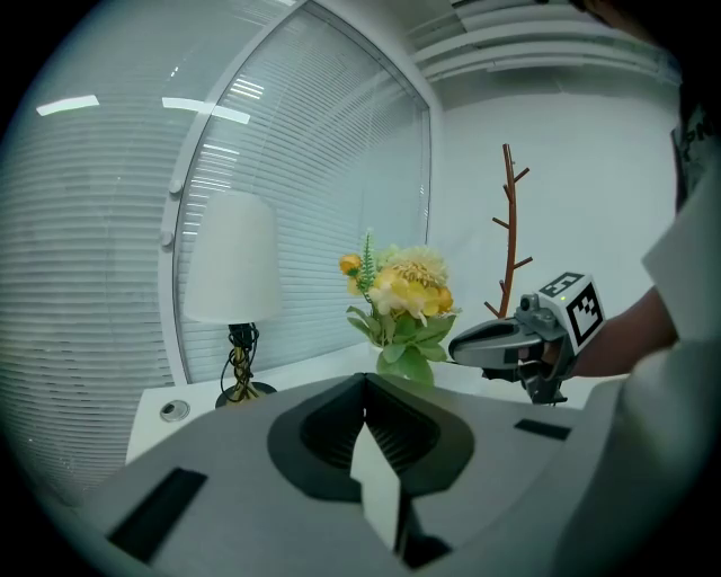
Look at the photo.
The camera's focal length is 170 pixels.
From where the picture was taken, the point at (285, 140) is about 13.9 in away.
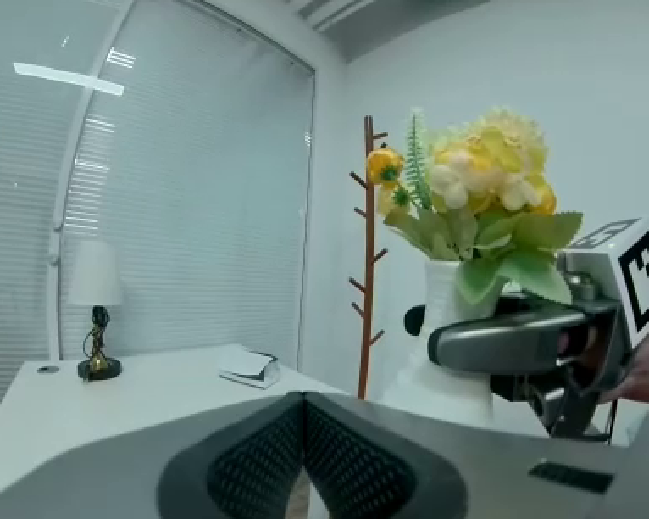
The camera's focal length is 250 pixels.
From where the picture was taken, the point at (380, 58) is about 53.5 in away.
